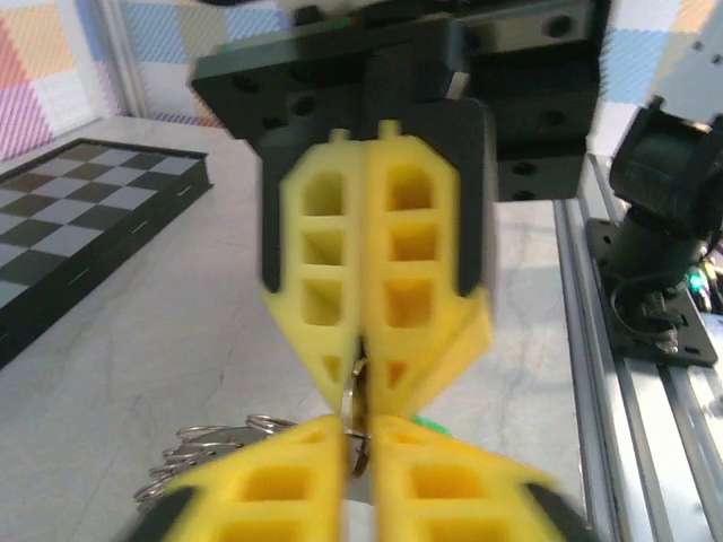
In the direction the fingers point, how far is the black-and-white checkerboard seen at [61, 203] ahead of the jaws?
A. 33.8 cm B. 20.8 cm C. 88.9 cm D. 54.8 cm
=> A
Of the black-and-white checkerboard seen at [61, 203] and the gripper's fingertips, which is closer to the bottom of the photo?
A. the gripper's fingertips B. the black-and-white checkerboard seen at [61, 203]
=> A
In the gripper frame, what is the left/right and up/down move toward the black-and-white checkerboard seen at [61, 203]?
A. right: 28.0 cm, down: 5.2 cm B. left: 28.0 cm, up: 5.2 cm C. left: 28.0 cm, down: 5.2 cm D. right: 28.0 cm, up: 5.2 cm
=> C
